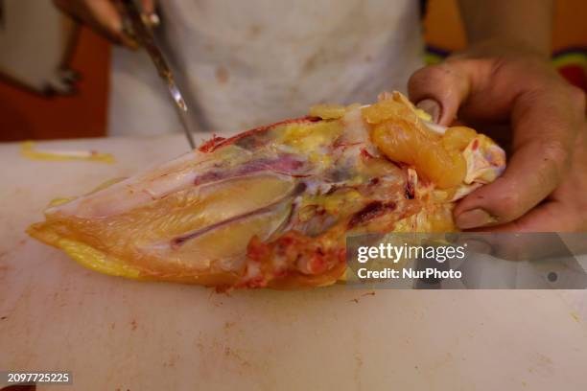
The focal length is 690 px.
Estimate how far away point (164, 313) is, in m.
0.28
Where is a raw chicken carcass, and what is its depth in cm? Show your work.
Pixel: (277, 199)
Edges: (32, 234), (504, 153)
Size in pixels = √((504 - 32)² + (234 - 153)²) = 479 px
True size ≈ 20.0 cm
Distance = focal length · true size / size in pixels = 690 · 20.0 / 479 = 28.8 cm
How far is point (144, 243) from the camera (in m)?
0.29
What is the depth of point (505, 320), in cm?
29.1
